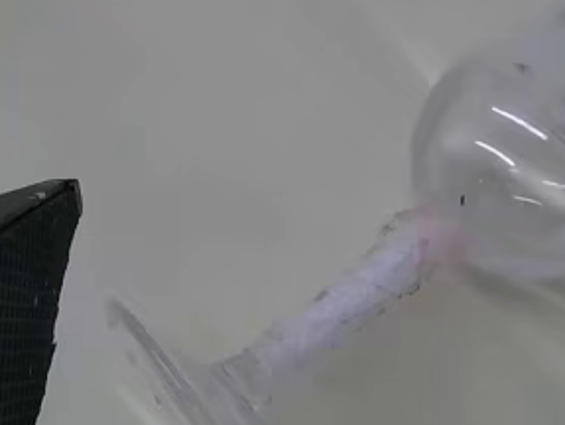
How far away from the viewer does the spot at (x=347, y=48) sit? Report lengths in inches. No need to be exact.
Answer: 10 in
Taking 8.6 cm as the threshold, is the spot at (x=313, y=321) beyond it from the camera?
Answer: yes
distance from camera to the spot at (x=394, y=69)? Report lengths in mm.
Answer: 238 mm
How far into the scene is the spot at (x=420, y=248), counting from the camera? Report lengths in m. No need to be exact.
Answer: 0.20 m
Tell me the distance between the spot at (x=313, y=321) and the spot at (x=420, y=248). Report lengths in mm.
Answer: 33 mm
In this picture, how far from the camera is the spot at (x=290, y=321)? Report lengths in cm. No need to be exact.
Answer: 19 cm
